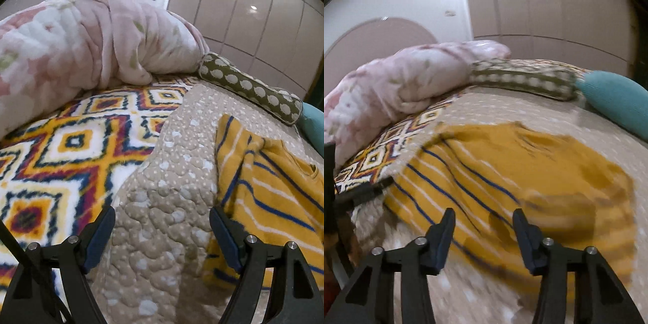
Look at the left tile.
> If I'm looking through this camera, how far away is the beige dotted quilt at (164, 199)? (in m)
0.151 meters
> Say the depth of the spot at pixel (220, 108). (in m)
0.337 meters
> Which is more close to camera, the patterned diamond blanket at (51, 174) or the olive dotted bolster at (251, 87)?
The patterned diamond blanket
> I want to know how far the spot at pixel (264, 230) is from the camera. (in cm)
11.5 centimeters
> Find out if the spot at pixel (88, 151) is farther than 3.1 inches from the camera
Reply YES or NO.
YES
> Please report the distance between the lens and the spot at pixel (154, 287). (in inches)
3.5 inches
